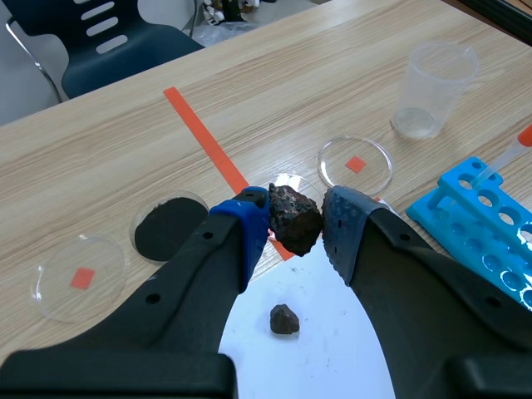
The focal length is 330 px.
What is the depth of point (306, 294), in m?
0.319
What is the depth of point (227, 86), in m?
0.492
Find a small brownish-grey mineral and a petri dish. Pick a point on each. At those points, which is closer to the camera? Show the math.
Small brownish-grey mineral: pixel (296, 222), depth ≈ 13.8 cm
Petri dish: pixel (355, 162), depth ≈ 40.8 cm
Comparison: 13.8 < 40.8
Closer to the camera: small brownish-grey mineral
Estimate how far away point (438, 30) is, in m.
0.560
